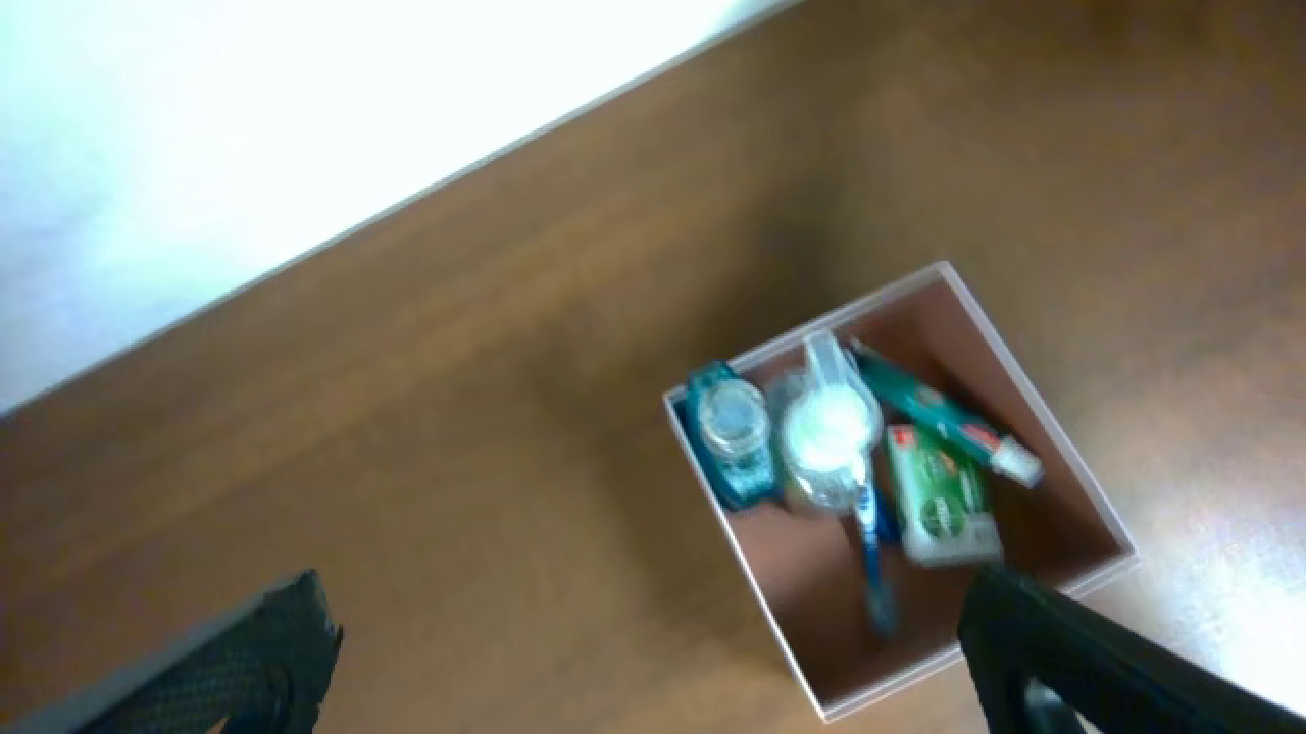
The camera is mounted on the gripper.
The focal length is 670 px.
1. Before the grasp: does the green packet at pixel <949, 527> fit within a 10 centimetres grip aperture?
yep
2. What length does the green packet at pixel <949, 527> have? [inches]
My estimate is 3 inches.
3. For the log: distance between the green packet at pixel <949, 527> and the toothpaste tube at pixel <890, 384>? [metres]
Best guess: 0.10 metres.
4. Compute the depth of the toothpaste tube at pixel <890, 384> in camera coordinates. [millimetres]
Close to 444 millimetres.
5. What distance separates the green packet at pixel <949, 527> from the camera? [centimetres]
Roughly 42 centimetres from the viewpoint.
